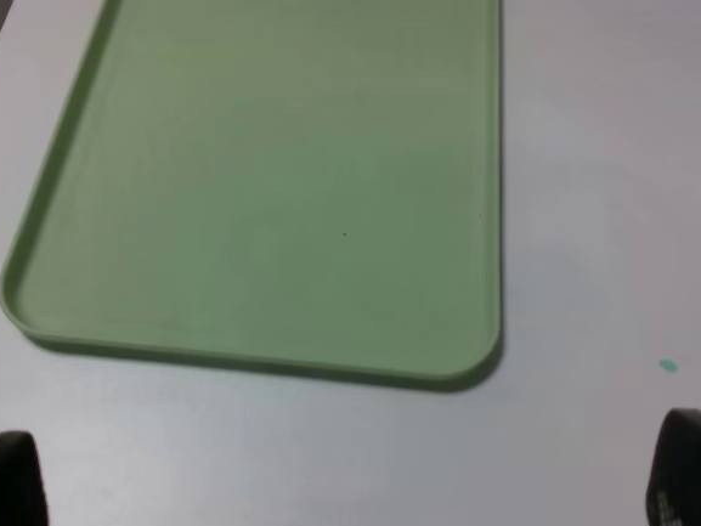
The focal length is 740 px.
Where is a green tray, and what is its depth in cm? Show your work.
Position in the image: (289, 181)
Endpoints: (33, 194), (501, 194)
Size in pixels = 501 - 33 = 468 px
Actual size ≈ 27.0 cm
Distance = focal length × actual size / size in pixels = 740 × 27.0 / 468 = 42.7 cm
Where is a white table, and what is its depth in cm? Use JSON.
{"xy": [580, 181], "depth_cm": 43.9}
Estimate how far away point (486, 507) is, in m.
0.342
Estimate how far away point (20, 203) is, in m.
0.433
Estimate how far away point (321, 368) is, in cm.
37.5
